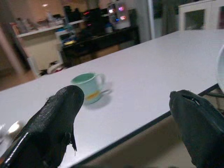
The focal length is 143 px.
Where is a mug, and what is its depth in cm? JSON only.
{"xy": [88, 87], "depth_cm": 39.2}
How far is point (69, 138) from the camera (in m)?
0.077
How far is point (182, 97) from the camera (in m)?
0.082
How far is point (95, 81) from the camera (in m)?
0.405
